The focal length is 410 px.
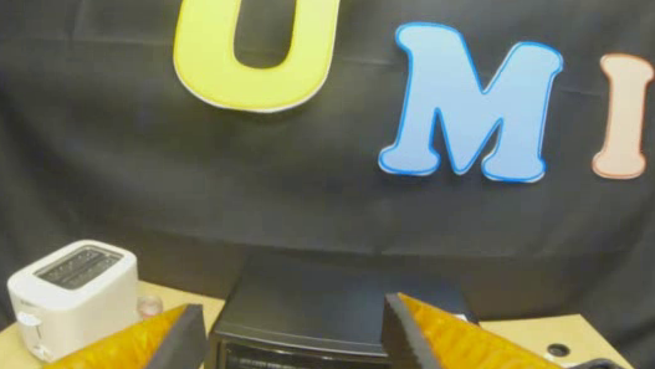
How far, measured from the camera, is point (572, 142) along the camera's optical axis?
0.748 m

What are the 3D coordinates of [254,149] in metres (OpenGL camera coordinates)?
(-0.139, 0.074, -0.744)

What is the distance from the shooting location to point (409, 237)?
0.783m

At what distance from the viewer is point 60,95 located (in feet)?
2.256

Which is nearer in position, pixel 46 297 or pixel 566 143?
pixel 46 297

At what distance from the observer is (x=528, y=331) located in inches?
30.21

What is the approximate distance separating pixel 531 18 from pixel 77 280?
100.3 cm

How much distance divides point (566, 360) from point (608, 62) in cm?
72.7

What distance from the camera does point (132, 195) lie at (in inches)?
29.78

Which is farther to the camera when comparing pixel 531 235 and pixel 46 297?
pixel 531 235

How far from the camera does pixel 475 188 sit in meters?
0.767

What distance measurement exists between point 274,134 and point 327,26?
0.256 metres

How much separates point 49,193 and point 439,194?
0.861 meters

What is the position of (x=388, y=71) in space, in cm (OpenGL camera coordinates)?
(12.0, 24.1, -72.3)

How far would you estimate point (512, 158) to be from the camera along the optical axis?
0.759 meters

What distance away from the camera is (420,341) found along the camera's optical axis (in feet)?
0.379

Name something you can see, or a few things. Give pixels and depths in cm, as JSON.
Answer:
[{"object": "electric oven", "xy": [315, 352], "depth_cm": 42.8}, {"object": "white toaster", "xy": [73, 297], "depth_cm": 46.1}]

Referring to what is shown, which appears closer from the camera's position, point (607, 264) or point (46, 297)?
point (46, 297)
